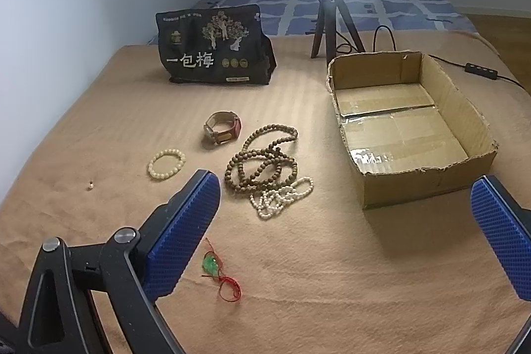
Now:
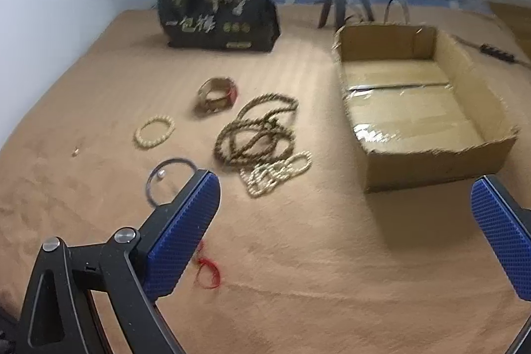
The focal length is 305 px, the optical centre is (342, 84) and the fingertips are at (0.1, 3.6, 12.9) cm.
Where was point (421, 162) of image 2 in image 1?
[411, 180]
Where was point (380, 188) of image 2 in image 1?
[377, 205]
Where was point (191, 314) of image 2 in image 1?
[216, 326]
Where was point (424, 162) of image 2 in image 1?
[414, 180]
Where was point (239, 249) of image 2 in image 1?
[255, 266]
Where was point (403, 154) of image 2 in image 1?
[395, 174]
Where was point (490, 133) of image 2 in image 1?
[474, 149]
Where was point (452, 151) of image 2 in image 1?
[438, 168]
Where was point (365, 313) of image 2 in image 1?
[370, 314]
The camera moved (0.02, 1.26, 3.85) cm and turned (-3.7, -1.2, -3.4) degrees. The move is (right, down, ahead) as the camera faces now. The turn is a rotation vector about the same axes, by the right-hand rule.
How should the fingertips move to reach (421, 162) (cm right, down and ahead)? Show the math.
Same point in image 1: (411, 180)
Lens distortion: small
Corrected for the turn = (411, 180) rotated by (3.7, 1.2, 3.4) degrees = (411, 163)
Disparity in x = 411 - 421 = -10 px
Pixels from centre = 411 - 342 = 69 px
Depth = (focal length * move right - pixels from centre * move ahead) / disparity = (305 * 0.02 - 69 * 3.85) / (-10) = (6.1 - 265.65) / (-10) = -259.55 / (-10) = 26.0 cm
Right of the camera: about 7.0 cm
Down from the camera: about 7.0 cm
Offset = (right, down, depth) - fingertips = (7.0, 7.0, 26.0) - (0.1, 3.6, 12.9) = (6.9, 3.4, 13.1) cm
Would the fingertips close on that exact spot? no
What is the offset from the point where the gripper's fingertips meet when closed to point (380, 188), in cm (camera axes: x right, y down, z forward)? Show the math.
Same point in image 1: (377, 205)
Lens distortion: small
Corrected for the turn = (377, 205) rotated by (3.7, 1.2, 3.4) degrees = (376, 185)
Disparity in x = 376 - 380 = -4 px, too small to triangulate
Depth: about 29.2 cm
Right of the camera: about 3.8 cm
Down from the camera: about 10.5 cm
Offset = (right, down, depth) - fingertips = (3.8, 10.5, 29.2) - (0.1, 3.6, 12.9) = (3.7, 6.9, 16.3) cm
Would the fingertips close on that exact spot? no
